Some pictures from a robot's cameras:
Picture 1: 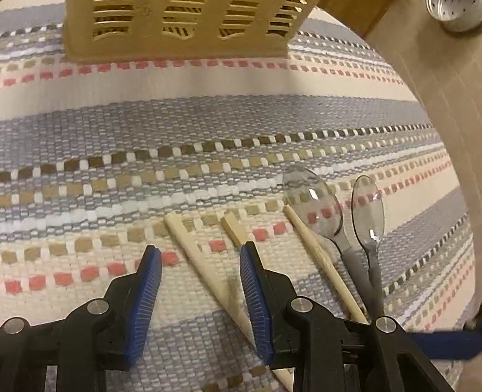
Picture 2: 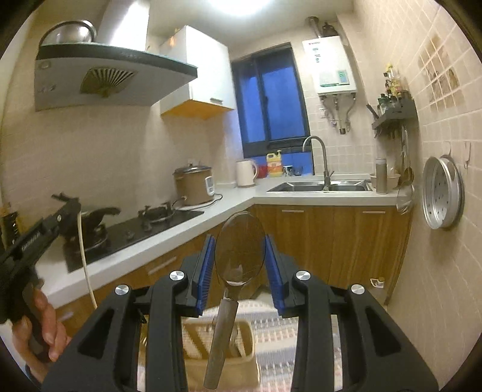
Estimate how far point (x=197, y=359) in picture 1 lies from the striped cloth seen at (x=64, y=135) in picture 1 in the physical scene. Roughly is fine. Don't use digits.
one hundred thirty-three millimetres
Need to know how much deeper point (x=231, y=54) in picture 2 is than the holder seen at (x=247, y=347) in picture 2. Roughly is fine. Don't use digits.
one thousand four hundred sixty-seven millimetres
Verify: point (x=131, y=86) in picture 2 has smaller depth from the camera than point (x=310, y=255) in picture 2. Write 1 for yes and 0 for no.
1
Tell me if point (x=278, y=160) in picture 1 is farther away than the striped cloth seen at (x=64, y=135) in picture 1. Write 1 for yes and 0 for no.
1
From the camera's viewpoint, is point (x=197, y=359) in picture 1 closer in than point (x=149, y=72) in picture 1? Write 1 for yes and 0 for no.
1
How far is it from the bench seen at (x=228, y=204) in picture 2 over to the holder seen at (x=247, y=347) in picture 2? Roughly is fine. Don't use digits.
nine hundred nine millimetres
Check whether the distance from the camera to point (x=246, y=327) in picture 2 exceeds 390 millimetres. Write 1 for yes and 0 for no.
0
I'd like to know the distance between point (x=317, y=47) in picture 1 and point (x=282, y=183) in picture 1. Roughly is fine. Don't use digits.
one hundred eighty-one millimetres
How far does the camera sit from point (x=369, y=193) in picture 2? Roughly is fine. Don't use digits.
eight hundred seventy millimetres
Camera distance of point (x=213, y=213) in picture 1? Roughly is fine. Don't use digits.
one hundred forty-seven millimetres
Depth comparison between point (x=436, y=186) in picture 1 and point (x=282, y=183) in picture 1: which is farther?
point (x=436, y=186) in picture 1
